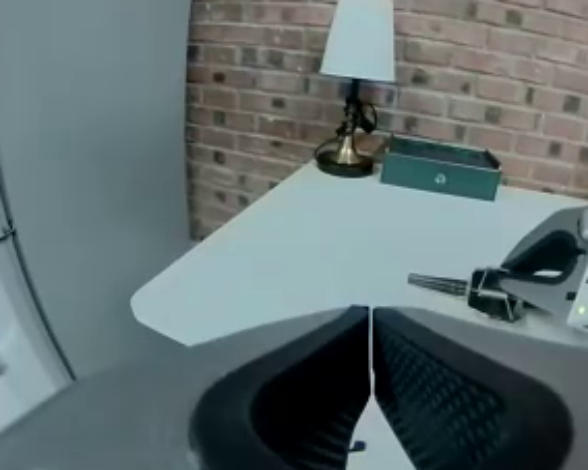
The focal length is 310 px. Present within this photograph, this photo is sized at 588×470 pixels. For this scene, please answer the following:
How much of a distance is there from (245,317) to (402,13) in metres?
0.683

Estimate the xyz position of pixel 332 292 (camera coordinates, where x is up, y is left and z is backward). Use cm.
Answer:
(-6.4, -4.0, -34.9)

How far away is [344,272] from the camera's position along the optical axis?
0.380 meters

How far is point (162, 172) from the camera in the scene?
0.813 metres

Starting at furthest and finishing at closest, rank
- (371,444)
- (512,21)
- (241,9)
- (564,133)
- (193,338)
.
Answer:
(241,9), (564,133), (512,21), (371,444), (193,338)

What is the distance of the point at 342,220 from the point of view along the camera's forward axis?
0.484m

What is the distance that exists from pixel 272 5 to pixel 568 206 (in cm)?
88.8

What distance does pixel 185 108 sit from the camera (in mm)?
885

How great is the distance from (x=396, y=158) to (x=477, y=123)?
0.245 meters

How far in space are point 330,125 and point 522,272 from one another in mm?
602

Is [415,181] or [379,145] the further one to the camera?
[379,145]

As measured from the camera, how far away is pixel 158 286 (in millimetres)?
338

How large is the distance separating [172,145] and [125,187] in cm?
17.9

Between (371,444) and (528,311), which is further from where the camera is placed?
(371,444)

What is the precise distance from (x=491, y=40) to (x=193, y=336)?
2.504 ft

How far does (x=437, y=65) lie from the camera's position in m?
0.582

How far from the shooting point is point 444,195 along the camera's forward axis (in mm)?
573

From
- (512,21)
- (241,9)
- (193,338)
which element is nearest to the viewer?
(193,338)

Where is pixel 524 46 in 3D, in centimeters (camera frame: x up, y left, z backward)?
(40.6, -50.6, -48.3)

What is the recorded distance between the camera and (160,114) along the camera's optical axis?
73.4cm

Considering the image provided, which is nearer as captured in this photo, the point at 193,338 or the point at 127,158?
the point at 193,338

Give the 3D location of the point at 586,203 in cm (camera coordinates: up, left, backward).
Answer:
(3.8, -71.2, -56.3)

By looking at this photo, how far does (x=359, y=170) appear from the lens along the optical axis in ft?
2.115
